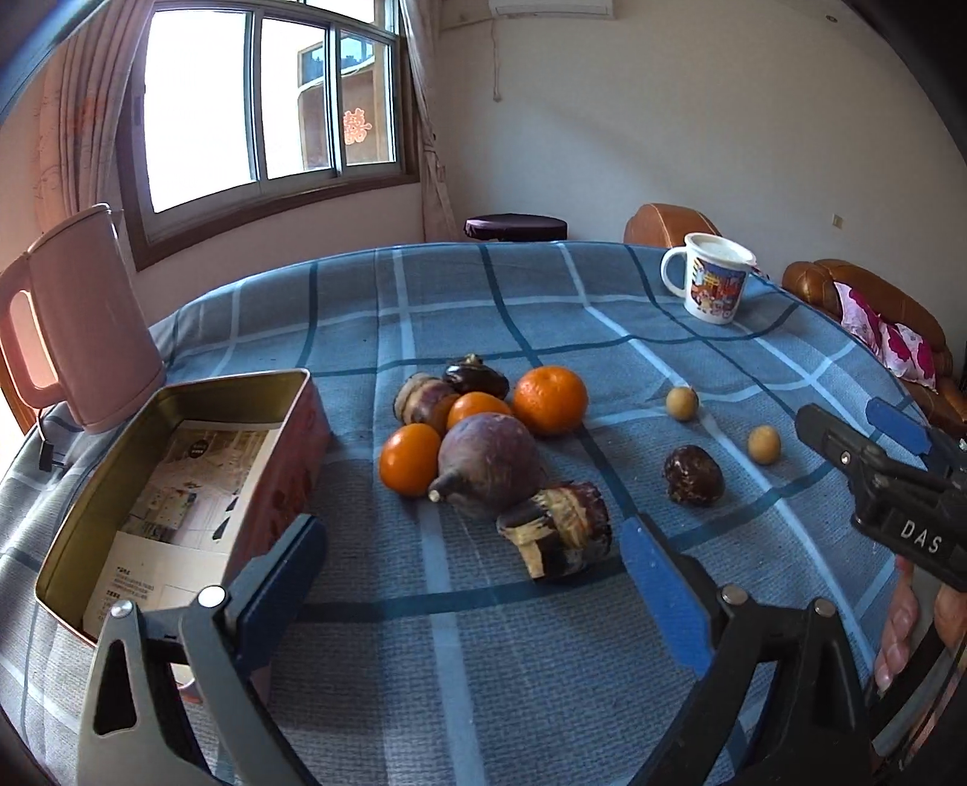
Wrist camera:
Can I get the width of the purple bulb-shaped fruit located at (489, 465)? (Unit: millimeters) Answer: approximately 53 mm
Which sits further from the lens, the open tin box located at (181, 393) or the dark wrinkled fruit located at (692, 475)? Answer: the open tin box
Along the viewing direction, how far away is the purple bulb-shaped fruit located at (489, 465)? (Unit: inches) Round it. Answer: approximately 6 in
